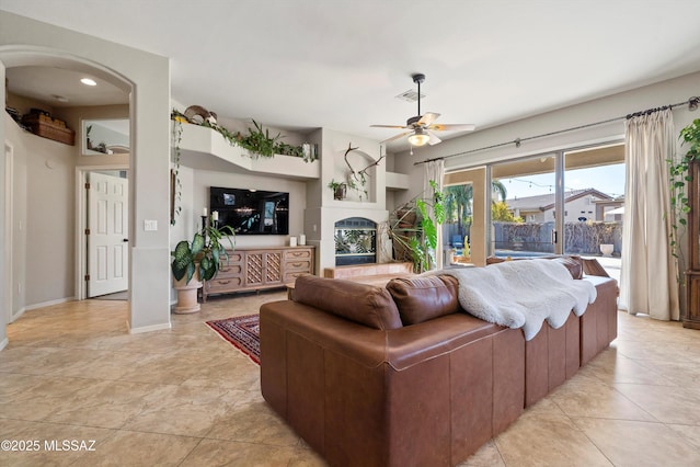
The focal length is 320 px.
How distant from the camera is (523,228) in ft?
17.3

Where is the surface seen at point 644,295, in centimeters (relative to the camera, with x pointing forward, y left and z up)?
(380, -352, -74)

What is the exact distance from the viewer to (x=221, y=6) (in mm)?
2524

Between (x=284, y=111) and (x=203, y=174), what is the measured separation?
1.61 metres

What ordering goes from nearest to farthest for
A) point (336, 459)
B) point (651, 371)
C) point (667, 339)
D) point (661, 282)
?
point (336, 459), point (651, 371), point (667, 339), point (661, 282)

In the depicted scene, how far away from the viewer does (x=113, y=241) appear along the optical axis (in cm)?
507

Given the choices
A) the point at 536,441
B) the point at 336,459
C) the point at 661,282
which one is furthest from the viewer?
the point at 661,282

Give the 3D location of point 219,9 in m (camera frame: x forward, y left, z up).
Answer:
(2.56, 1.05, 1.80)

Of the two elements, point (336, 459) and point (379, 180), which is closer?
point (336, 459)

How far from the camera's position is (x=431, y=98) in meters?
4.26

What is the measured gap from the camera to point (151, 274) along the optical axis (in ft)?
10.6

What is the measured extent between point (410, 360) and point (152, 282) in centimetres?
305

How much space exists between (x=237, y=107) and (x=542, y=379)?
478 centimetres

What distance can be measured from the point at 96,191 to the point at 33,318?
1979 mm

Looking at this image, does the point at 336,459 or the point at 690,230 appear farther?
the point at 690,230

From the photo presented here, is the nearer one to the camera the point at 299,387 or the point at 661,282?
the point at 299,387

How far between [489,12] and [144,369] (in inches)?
152

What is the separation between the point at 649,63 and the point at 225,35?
4.28 m

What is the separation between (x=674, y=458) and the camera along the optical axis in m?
1.45

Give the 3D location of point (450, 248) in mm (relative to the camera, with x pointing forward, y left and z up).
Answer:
(6344, -2009, -295)

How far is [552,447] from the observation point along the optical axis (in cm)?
152

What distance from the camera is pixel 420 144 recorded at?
3821 millimetres

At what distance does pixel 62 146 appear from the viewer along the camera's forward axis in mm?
4435
